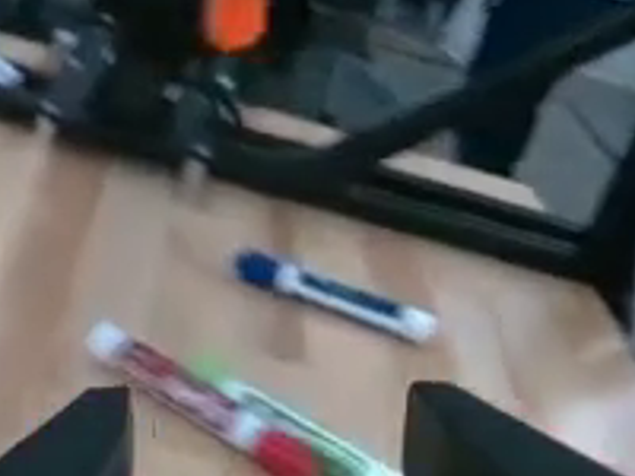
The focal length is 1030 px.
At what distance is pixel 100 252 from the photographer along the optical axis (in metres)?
0.584

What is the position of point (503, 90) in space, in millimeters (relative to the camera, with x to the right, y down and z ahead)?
(122, -100, 721)

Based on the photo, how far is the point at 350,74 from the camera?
3707mm

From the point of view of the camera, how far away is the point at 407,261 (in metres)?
0.716

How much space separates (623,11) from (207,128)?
287mm

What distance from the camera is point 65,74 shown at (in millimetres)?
746

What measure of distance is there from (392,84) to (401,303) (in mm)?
3135

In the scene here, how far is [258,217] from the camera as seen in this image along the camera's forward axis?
0.699 metres

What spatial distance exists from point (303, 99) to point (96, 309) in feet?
10.103

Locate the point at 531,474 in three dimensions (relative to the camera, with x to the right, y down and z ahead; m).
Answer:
(0.017, 0.019, 0.084)

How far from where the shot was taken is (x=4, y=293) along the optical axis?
51.3 centimetres

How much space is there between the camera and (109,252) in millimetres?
587

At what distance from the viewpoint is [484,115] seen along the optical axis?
72.6 cm

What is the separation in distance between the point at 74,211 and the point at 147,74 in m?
0.138

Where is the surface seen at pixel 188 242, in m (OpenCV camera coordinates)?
(-0.081, 0.003, 0.630)

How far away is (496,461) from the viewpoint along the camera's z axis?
0.087m
